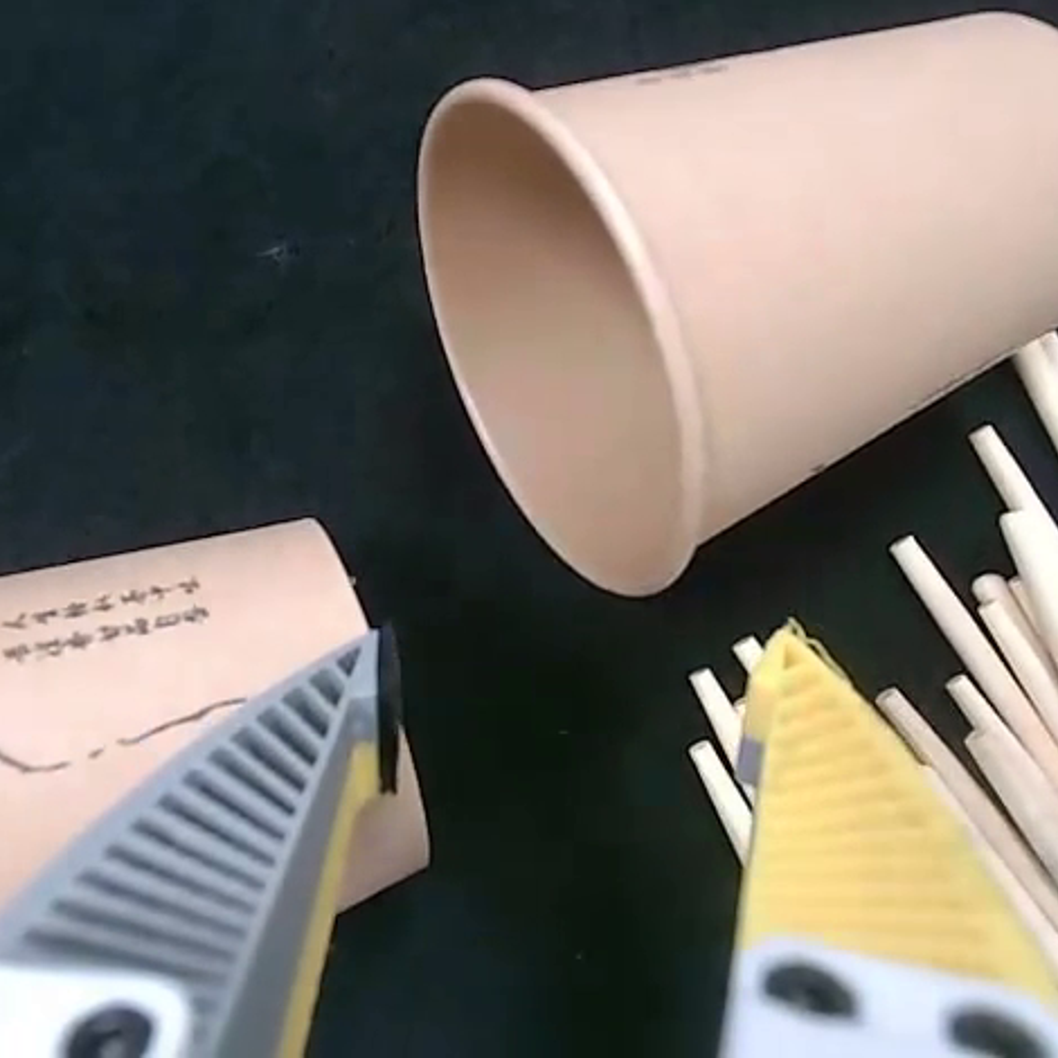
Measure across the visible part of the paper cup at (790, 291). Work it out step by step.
Real size ≈ 5.4 cm
Endpoints: (759, 55), (814, 474)
Apparent size = √((814 − 759)² + (474 − 55)²) = 423 px
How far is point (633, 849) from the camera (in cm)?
17.8
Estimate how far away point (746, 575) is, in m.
0.186
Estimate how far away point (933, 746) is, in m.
0.181
